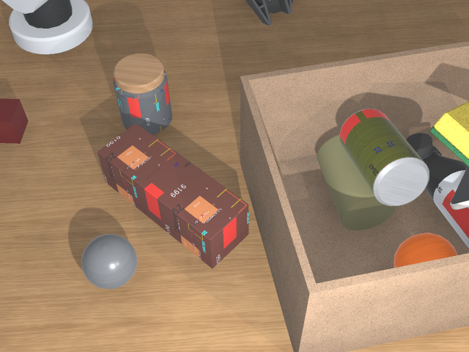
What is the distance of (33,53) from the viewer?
3.363 feet

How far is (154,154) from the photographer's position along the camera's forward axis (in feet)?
2.597

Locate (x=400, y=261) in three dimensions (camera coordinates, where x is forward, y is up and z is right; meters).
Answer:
(0.705, -0.100, 0.195)

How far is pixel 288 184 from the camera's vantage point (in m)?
0.842

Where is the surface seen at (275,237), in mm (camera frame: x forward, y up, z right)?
(680, -69, 47)

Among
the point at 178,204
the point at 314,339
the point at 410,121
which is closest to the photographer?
the point at 314,339

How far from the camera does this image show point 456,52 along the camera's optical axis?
770mm

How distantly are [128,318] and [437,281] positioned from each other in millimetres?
359

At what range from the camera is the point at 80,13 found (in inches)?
40.73

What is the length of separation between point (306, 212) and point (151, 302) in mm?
238

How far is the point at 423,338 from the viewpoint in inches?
27.69

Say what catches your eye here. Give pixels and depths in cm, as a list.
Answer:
- can (384, 158): 66.3 cm
- jar (143, 92): 83.3 cm

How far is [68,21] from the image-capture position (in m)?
1.021

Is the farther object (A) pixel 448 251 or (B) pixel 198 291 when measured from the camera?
(B) pixel 198 291

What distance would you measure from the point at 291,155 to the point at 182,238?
0.207 meters

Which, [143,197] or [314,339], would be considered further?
[143,197]

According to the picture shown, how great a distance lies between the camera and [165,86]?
0.857 m

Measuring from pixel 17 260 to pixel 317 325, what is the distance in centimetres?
40.1
